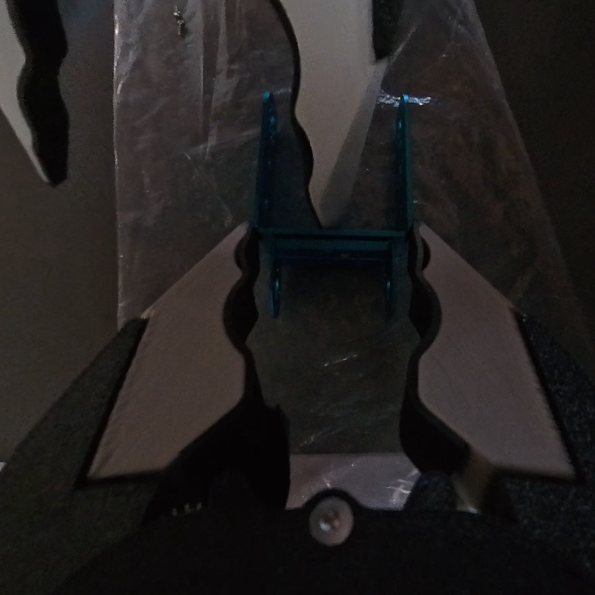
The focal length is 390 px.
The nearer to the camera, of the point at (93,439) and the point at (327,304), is the point at (93,439).
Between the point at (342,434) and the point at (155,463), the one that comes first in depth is the point at (155,463).
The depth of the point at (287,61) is 17.7 centimetres.
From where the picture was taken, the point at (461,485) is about 6.7 centimetres away.
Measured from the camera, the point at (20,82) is 11.0 centimetres away.
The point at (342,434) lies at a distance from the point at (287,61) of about 16.4 centimetres.
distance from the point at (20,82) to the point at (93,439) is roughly 9.9 centimetres
